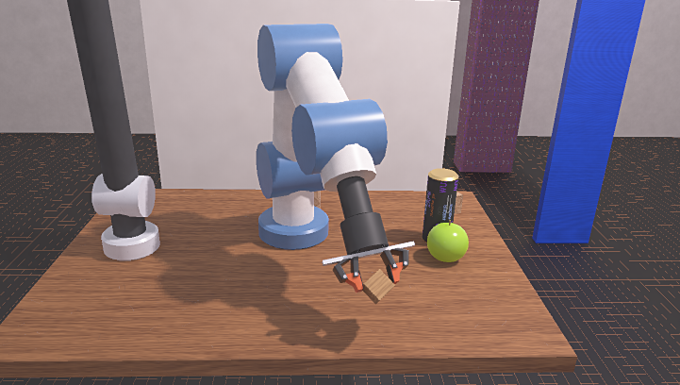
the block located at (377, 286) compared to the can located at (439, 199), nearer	the block
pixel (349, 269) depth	903mm
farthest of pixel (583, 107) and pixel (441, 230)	pixel (583, 107)
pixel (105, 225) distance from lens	1029mm
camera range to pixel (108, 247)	904mm
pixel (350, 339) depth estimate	739mm
